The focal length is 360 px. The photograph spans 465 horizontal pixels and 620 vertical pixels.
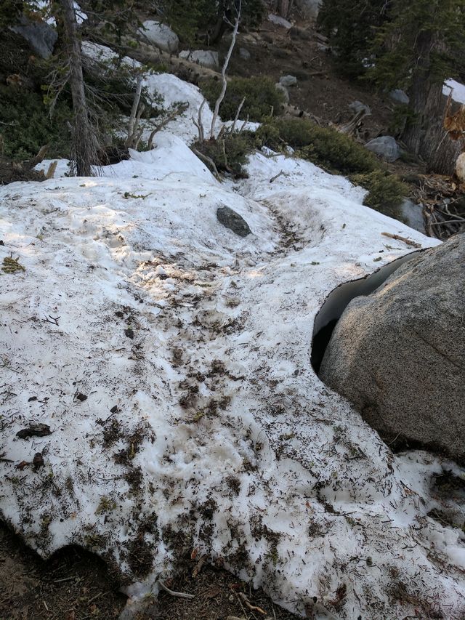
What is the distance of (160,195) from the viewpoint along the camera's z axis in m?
7.69

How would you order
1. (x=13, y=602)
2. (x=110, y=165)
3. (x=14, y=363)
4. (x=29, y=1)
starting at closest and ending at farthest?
(x=13, y=602) → (x=14, y=363) → (x=29, y=1) → (x=110, y=165)

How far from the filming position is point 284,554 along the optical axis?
275cm

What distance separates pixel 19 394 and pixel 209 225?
5.01m

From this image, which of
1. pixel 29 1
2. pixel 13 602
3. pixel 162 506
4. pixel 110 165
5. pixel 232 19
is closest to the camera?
pixel 13 602

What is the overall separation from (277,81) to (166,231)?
21.7 meters

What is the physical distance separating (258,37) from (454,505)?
3216 centimetres

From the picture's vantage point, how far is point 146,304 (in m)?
4.98

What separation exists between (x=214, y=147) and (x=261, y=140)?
6.48 ft

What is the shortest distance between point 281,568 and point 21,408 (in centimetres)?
253

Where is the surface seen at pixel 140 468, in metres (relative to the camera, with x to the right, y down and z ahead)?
(-0.79, 1.37, 3.15)

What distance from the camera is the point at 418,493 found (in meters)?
3.17

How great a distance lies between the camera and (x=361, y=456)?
3311mm

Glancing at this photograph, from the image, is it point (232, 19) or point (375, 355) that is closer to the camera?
point (375, 355)

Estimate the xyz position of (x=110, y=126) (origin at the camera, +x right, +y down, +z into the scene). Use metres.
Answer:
(-3.10, -4.68, 9.30)

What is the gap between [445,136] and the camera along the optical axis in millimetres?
13914

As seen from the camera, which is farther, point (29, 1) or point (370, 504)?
point (29, 1)

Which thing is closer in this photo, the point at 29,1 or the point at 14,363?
the point at 14,363

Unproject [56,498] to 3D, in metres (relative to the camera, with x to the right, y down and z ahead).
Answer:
(-1.37, 1.47, 2.85)

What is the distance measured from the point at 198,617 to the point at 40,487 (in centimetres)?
152

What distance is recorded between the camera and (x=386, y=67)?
16406 mm

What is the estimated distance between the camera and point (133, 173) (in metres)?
9.55

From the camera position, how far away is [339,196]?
1045 cm
